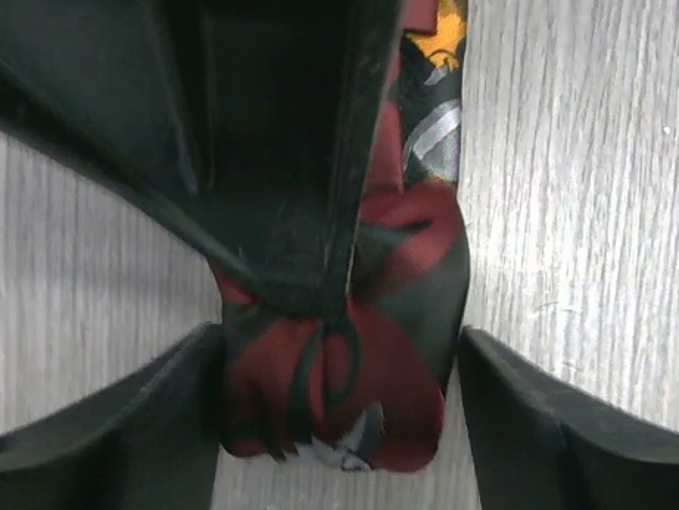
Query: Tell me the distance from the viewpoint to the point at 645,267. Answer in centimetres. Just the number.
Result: 15.1
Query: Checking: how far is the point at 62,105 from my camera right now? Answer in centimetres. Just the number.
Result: 7.8
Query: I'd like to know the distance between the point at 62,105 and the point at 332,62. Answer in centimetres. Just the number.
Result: 3.6
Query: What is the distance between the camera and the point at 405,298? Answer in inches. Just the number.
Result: 4.5
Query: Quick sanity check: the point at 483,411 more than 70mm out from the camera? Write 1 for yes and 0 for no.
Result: 1
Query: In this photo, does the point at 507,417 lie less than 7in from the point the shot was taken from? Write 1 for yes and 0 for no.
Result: 1
